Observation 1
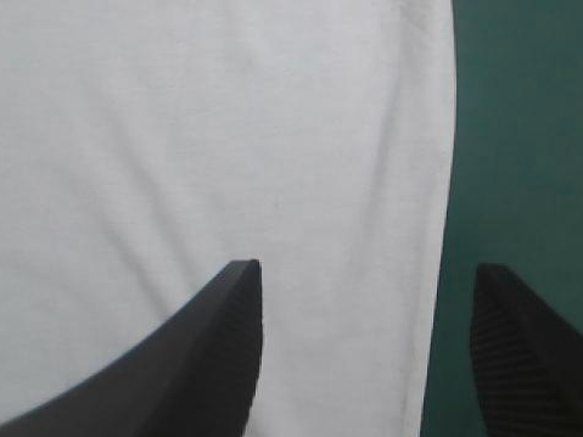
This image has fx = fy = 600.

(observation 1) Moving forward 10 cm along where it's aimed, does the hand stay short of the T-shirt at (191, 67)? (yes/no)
yes
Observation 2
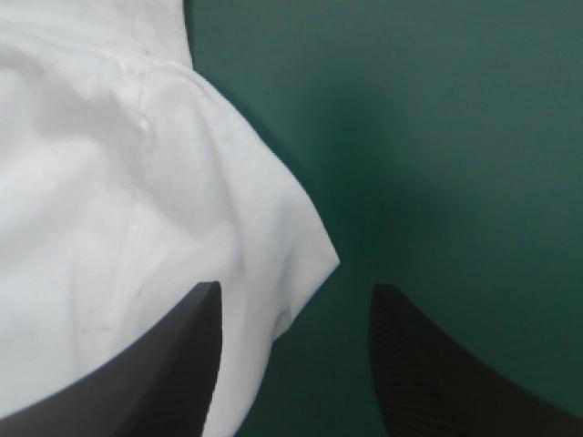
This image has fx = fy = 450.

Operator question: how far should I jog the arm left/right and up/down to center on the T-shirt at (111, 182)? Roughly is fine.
left 8 cm and up 1 cm
